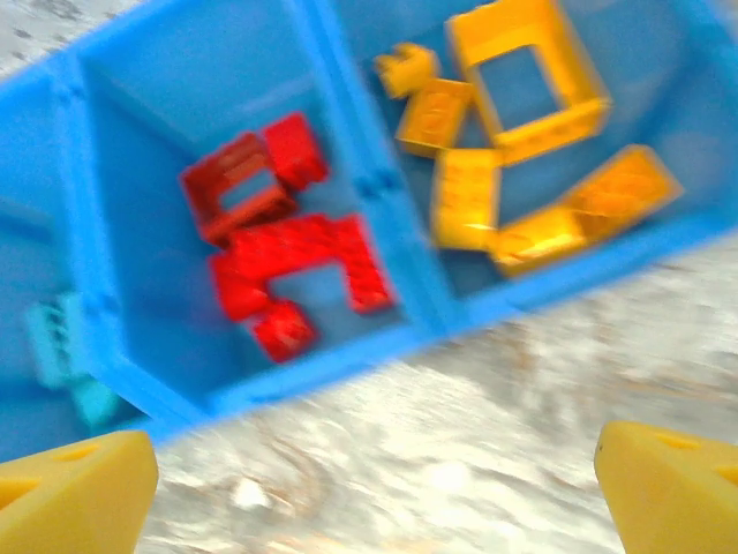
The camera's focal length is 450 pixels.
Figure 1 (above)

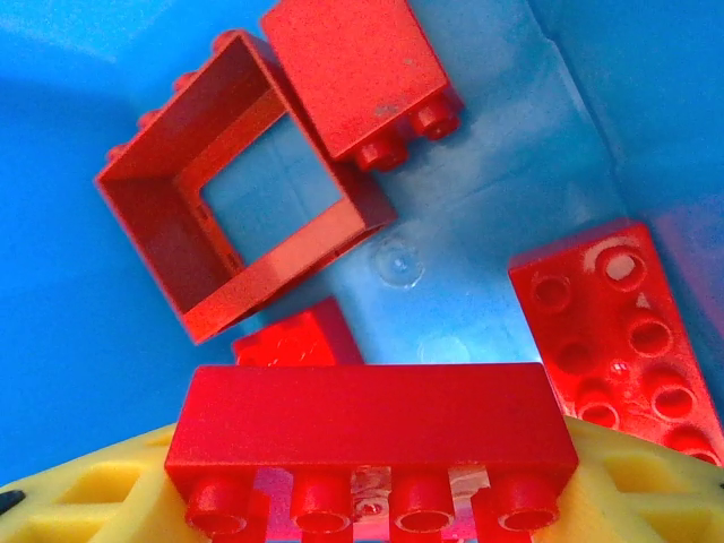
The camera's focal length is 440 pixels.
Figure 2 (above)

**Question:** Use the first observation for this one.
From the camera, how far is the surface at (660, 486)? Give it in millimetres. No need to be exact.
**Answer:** Around 75 millimetres.

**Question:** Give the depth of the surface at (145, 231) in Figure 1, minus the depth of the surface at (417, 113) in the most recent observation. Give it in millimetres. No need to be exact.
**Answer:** 159 millimetres.

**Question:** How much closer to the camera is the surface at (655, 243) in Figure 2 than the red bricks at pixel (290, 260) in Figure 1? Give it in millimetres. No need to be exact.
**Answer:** 191 millimetres.

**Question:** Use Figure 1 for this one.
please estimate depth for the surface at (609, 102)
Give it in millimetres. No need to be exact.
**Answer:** Around 284 millimetres.

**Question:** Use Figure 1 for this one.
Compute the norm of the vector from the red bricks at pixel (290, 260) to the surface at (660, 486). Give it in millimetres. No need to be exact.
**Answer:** Around 248 millimetres.

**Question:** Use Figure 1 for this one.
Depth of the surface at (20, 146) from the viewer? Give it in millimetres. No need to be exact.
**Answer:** Around 325 millimetres.

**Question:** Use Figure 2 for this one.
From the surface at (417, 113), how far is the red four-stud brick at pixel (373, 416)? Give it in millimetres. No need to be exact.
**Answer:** Around 74 millimetres.

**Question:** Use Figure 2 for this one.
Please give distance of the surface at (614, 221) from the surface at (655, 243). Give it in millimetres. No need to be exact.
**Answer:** Around 13 millimetres.

